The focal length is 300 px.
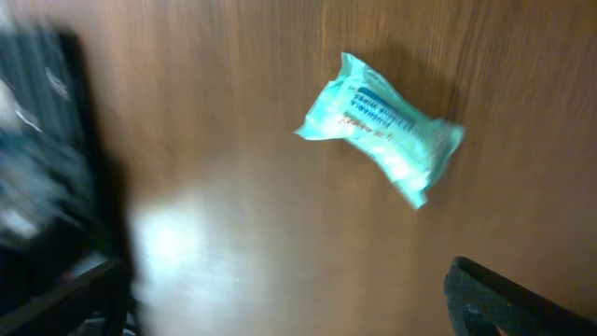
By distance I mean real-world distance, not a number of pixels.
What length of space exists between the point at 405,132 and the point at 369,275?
0.170 m

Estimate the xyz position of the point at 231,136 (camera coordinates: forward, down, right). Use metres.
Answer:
(0.283, -0.030, -0.063)

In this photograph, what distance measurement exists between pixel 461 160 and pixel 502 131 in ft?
0.130

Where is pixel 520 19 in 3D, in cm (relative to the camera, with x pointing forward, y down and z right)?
(22.6, -11.3, 16.7)

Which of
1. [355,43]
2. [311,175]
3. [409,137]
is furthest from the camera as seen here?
[311,175]

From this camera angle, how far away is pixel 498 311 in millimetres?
63

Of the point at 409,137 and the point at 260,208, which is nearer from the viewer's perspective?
the point at 409,137

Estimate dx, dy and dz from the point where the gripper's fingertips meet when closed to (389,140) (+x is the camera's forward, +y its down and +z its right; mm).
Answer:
(126, -54, 67)

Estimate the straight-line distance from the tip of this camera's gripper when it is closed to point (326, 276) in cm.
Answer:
24.5

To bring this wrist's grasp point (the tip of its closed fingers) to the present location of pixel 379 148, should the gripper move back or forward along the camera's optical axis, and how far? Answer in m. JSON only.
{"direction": "forward", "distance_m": 0.132}

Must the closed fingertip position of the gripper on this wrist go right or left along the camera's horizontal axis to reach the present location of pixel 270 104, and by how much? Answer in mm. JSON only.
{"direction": "left", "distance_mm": 25}

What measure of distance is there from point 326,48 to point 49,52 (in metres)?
0.248

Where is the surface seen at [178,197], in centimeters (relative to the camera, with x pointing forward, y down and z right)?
(31.2, 2.9, -12.5)

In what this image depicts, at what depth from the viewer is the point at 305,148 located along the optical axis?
279 millimetres

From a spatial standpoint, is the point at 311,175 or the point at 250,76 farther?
the point at 311,175

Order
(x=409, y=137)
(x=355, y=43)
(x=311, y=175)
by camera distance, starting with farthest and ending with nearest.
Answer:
1. (x=311, y=175)
2. (x=355, y=43)
3. (x=409, y=137)

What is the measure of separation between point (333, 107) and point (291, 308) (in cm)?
24.0

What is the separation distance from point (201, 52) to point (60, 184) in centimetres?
18.7

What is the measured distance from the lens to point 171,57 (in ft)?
0.868

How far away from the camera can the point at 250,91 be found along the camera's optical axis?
0.267 metres

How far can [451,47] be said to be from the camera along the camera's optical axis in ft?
0.780

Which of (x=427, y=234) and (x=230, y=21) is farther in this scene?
(x=427, y=234)

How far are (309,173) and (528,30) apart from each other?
0.207 m

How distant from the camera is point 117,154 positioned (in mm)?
303

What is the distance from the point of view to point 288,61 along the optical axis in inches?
10.03

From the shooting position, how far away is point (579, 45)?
22.8 cm

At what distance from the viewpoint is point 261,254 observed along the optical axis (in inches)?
12.76
